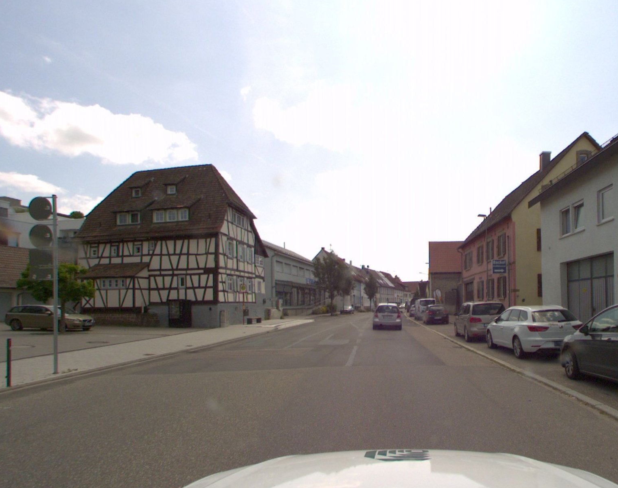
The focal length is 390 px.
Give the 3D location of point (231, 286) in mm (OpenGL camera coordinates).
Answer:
(-5505, -3266, -31119)

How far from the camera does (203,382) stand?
27.0 ft

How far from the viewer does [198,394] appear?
7.00 metres

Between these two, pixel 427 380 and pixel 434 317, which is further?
pixel 434 317

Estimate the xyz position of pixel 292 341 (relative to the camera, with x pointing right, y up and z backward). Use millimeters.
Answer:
(-634, -4150, -16981)

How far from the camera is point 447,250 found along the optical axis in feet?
229

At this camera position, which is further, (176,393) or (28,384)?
(28,384)

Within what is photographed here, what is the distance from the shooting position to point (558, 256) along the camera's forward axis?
17.7m

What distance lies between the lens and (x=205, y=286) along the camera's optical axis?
29.1 meters

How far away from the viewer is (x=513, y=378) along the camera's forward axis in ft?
22.8

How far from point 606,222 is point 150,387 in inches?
639

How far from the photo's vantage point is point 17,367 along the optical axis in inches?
457

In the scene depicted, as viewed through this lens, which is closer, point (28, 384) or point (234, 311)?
point (28, 384)

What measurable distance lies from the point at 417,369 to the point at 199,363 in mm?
6250

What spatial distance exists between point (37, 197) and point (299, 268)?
48285 millimetres

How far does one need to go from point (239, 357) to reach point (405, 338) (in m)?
7.74

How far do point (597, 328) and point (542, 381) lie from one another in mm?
1413

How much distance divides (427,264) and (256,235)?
41261 mm

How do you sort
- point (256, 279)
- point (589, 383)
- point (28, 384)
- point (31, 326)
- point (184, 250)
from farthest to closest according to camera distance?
point (256, 279)
point (184, 250)
point (31, 326)
point (28, 384)
point (589, 383)

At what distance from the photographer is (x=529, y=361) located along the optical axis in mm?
8832

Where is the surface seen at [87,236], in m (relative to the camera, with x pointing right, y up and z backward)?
(-15.75, 0.23, -33.47)

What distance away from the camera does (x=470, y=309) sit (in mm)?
14520

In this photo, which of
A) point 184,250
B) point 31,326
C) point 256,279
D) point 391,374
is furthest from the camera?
point 256,279
